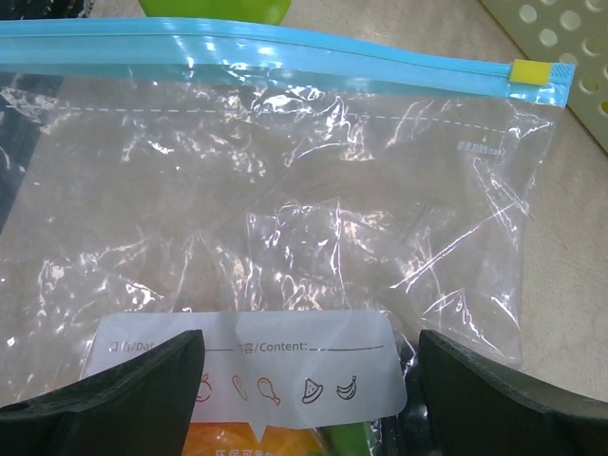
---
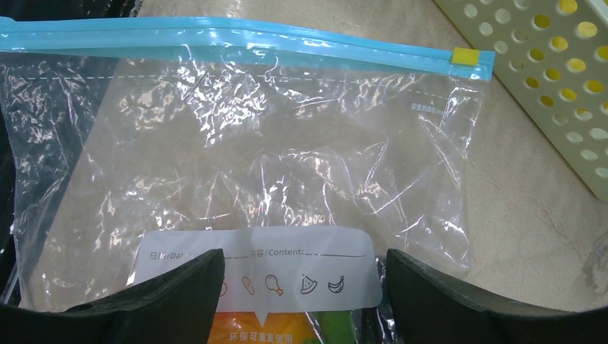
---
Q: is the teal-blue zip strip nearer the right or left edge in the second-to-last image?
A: left
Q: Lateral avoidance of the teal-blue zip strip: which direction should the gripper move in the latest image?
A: right
